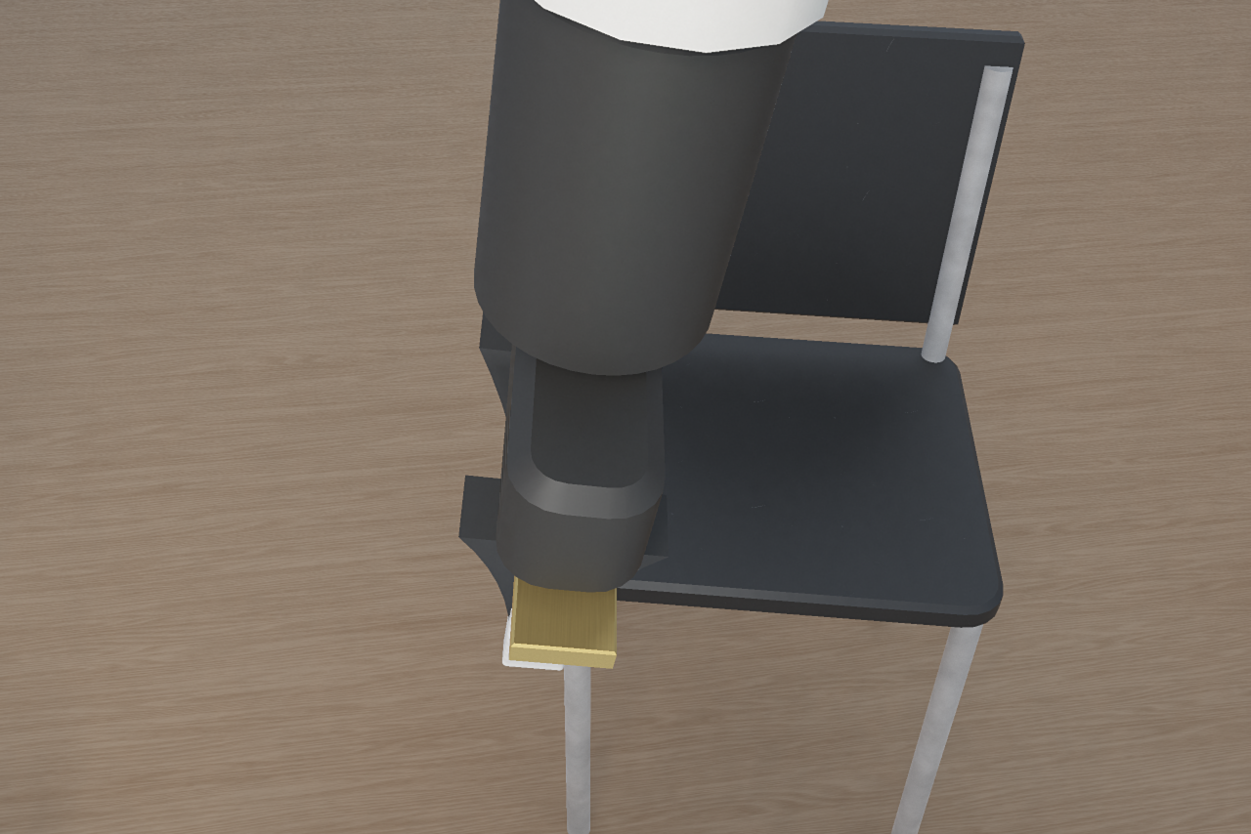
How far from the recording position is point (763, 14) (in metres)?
0.18

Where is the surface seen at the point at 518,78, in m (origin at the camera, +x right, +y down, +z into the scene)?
(-0.017, -0.055, 0.197)

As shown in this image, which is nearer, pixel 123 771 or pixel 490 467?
pixel 123 771

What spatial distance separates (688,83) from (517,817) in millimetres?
1408

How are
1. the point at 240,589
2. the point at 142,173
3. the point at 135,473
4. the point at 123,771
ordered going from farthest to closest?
the point at 142,173 > the point at 135,473 > the point at 240,589 > the point at 123,771

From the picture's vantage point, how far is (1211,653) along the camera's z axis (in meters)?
1.70

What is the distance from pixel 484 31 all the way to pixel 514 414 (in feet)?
10.70

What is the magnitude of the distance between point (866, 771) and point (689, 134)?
1.46 meters

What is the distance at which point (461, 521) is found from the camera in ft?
0.84

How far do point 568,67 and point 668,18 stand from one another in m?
0.02

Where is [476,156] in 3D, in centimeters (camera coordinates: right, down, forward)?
(-33.6, -58.8, 276.1)

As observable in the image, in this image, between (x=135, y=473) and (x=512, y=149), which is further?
(x=135, y=473)

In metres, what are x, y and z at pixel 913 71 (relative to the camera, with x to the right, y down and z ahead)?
(0.289, -0.347, 1.227)

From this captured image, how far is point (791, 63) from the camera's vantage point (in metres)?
1.23

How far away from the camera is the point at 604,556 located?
228 mm

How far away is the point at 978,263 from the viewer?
2.46 meters

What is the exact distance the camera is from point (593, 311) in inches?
8.70

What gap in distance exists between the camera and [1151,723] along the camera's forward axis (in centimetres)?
160.6

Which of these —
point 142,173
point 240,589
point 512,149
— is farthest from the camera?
point 142,173

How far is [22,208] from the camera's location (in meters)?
2.55

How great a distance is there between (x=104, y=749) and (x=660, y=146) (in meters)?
1.57

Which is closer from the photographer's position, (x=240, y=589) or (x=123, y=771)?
(x=123, y=771)

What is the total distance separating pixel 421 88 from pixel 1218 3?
91.81 inches
